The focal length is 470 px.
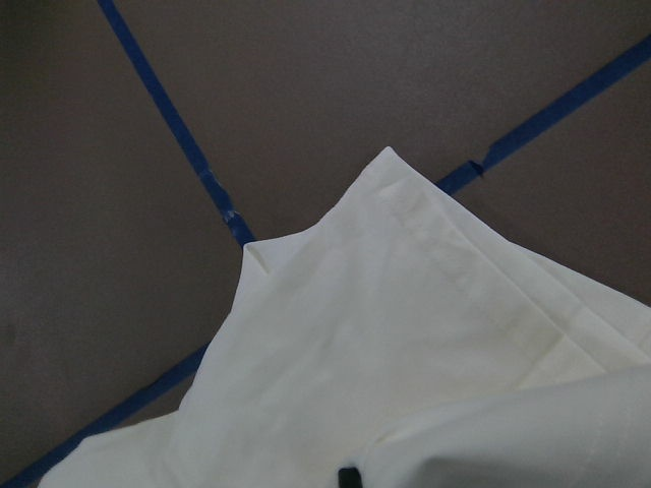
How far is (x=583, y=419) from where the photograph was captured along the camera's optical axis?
18.2 centimetres

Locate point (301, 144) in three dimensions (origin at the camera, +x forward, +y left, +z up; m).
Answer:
(0.270, 0.014, 0.056)

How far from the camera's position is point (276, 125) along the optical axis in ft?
0.911

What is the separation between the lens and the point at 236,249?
10.71 inches

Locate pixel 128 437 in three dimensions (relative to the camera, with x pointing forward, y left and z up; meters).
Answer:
(0.260, 0.110, -0.108)

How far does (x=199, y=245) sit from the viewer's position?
0.917 ft

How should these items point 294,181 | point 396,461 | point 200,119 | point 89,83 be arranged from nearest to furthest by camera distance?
point 396,461, point 294,181, point 200,119, point 89,83

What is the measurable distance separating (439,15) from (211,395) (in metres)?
0.241

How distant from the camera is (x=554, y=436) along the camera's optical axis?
0.180 meters

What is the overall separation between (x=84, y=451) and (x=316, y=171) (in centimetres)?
20.5

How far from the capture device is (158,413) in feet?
0.891

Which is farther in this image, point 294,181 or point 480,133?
point 294,181

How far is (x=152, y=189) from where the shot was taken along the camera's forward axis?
0.973ft

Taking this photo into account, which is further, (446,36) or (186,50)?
(186,50)

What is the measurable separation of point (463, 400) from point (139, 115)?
0.259m

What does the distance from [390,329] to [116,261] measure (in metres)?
0.178

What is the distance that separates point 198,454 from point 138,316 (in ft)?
0.295

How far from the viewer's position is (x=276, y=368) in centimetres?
24.2

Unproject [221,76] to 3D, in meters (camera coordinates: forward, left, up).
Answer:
(0.294, 0.066, 0.104)

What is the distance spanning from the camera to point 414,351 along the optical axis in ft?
0.745

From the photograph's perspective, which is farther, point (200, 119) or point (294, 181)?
point (200, 119)

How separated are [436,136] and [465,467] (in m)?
0.158

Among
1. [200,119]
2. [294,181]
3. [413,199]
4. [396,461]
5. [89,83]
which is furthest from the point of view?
[89,83]
